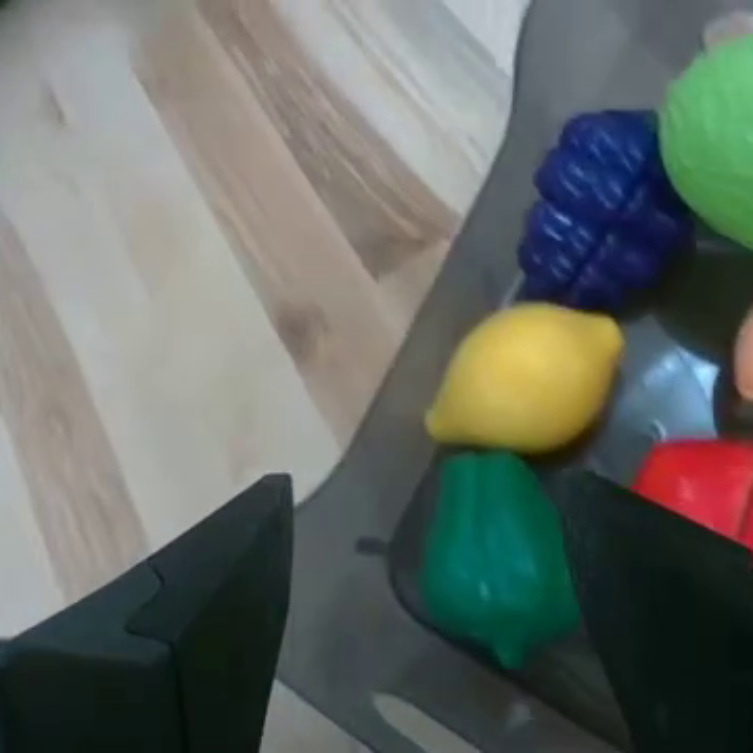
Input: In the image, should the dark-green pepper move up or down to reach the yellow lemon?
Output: up
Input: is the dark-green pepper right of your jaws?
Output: yes
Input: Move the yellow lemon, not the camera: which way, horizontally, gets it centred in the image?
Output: left
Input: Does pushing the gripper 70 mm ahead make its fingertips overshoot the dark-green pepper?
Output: yes
